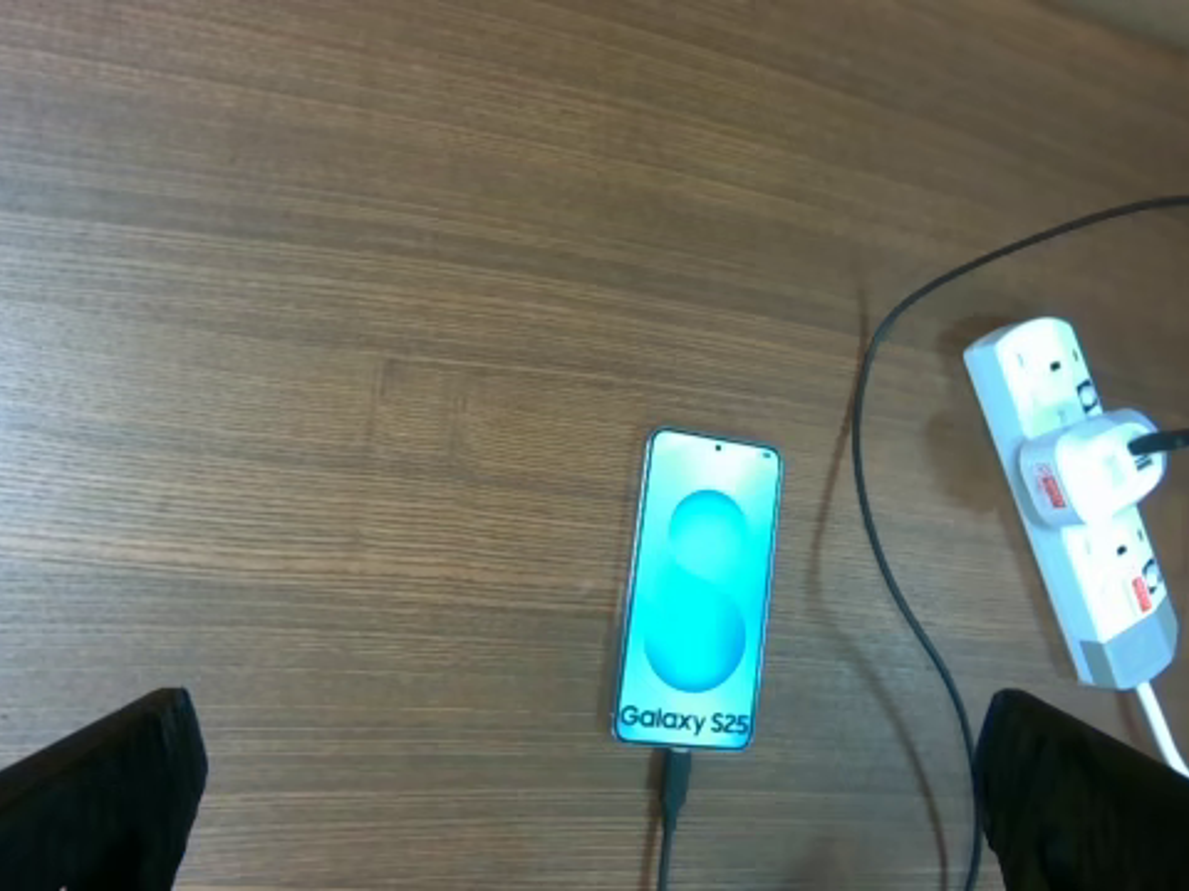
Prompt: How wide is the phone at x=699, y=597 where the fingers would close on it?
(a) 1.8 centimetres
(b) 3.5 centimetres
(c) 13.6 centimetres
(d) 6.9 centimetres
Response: d

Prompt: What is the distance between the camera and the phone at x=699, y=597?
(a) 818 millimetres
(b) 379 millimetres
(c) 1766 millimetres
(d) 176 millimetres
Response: b

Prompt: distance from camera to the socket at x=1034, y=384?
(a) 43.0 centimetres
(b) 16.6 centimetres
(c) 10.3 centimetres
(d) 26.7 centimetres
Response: a

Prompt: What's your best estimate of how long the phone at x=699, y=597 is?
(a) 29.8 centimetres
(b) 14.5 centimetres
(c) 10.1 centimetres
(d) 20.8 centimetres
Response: b

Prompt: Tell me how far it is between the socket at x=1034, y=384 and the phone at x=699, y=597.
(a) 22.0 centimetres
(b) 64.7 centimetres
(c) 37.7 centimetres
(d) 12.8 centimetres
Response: a

